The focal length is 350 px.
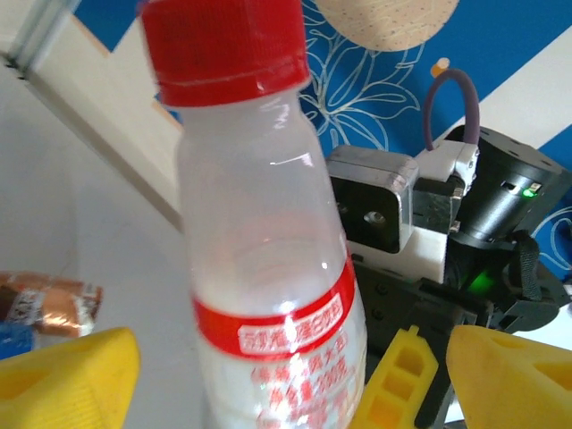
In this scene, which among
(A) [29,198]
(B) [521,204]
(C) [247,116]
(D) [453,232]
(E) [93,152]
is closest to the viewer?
(C) [247,116]

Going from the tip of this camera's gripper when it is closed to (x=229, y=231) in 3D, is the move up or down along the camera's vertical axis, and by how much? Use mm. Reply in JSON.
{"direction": "up", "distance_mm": 31}

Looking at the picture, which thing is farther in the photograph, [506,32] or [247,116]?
[506,32]

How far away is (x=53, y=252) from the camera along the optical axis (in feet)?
1.455

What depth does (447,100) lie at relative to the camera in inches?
22.13

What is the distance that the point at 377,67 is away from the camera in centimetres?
57.7

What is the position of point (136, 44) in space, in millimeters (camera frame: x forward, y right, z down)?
(644, -278, -314)

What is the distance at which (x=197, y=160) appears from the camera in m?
0.070

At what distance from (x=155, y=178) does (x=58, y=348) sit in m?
0.686

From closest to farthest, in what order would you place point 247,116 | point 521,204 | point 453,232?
point 247,116, point 521,204, point 453,232

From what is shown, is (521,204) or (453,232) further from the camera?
(453,232)

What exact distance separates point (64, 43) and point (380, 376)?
806mm

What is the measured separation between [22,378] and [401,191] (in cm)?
12.6

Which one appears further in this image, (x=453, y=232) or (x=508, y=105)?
(x=508, y=105)

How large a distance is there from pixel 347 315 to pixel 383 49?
1.902 ft

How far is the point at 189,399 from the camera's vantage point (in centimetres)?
44.9

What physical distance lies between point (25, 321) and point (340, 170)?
0.347m

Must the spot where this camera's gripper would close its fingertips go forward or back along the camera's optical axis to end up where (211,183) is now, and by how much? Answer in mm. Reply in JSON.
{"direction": "back", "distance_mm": 23}

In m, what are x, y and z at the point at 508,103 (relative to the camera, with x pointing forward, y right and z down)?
(0.558, 0.355, -0.178)

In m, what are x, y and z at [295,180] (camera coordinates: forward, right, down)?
(0.071, 0.002, -0.007)

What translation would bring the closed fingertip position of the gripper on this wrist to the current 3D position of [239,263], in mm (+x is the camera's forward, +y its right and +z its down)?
(-19, -11, -24)

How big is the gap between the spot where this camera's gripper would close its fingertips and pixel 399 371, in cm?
6.3

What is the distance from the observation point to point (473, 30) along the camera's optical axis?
0.535m

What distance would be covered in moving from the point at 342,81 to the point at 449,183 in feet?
1.649

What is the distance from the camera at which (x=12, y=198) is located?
452 mm

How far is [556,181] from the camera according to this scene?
0.204m

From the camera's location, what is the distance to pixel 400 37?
55.6 centimetres
